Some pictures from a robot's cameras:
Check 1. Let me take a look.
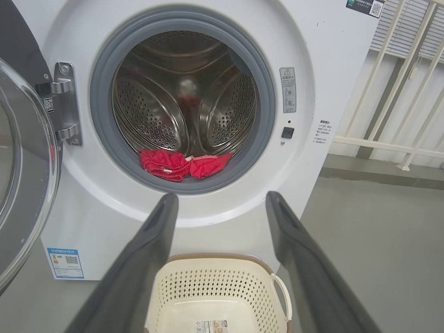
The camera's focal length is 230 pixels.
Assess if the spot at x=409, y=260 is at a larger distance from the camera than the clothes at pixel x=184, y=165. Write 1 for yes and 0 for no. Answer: 1
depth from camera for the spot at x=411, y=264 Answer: 80.5 cm
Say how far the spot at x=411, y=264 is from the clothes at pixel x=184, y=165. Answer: 90.3 cm
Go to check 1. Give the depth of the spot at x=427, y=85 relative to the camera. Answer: 123.0 cm
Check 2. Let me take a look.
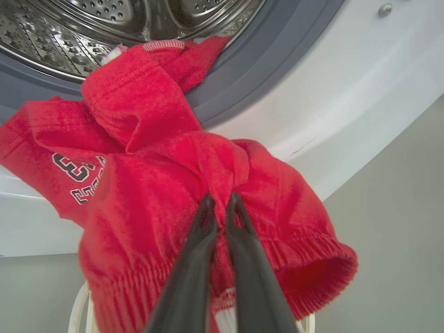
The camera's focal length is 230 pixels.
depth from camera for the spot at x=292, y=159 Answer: 24.4 cm
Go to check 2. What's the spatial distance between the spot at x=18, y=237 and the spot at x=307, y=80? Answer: 43.6 cm
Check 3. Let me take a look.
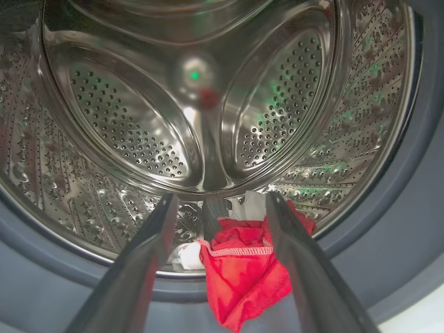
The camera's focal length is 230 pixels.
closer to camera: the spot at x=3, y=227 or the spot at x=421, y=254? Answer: the spot at x=421, y=254
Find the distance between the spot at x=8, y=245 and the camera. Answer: 16.5 cm
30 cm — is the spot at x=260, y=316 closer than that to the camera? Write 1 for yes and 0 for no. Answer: 1
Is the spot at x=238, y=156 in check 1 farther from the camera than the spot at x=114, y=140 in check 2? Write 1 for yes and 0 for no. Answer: 1
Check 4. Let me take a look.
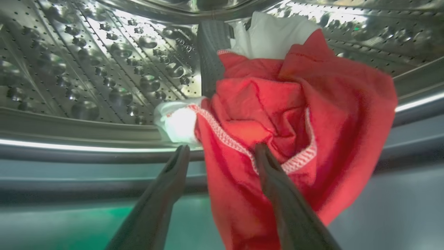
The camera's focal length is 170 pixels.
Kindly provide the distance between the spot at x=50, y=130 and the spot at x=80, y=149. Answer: 2.9 cm
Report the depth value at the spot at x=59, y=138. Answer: 12.0 cm
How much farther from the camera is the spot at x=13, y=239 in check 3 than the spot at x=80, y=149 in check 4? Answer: 4.8 cm
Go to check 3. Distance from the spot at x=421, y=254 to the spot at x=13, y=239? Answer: 27.8 cm
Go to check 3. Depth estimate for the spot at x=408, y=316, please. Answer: 14.7 cm
